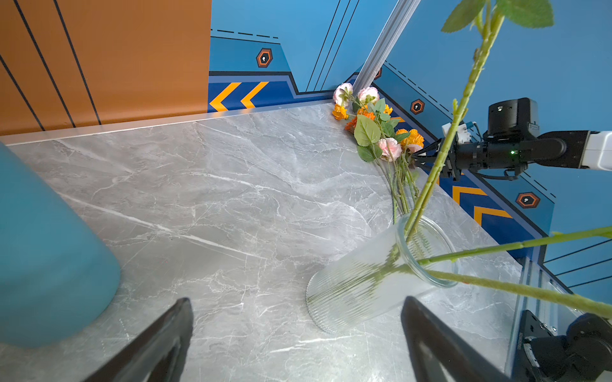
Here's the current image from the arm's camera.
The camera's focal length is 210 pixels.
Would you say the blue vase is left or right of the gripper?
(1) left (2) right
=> (1)
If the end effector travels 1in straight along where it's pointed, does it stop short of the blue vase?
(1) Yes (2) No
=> (1)
